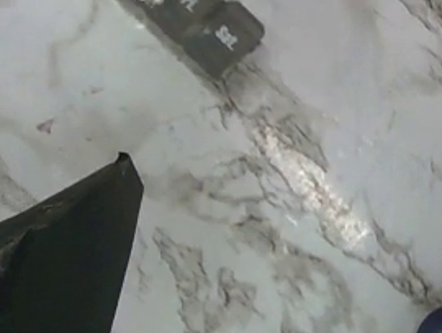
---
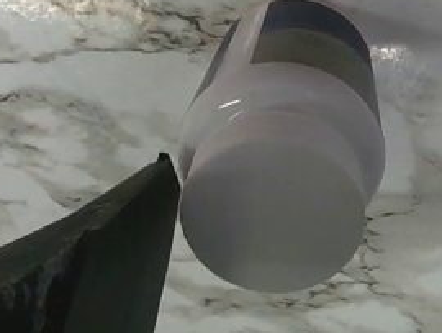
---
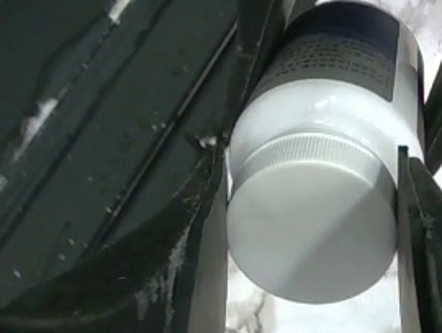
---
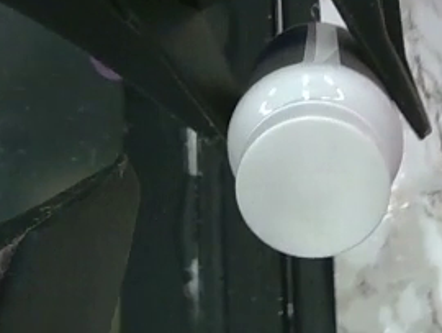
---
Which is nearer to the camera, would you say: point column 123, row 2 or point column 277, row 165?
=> point column 277, row 165
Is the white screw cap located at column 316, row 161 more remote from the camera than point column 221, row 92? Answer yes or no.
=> no
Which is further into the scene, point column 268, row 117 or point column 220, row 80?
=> point column 220, row 80
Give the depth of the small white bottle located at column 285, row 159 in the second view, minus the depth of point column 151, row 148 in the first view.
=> -23.5 centimetres
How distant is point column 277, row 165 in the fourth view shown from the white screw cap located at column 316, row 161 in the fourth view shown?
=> roughly 1.0 centimetres
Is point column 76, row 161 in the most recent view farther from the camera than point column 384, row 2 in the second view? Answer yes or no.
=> yes
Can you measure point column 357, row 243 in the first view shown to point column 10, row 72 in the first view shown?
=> roughly 21.1 centimetres
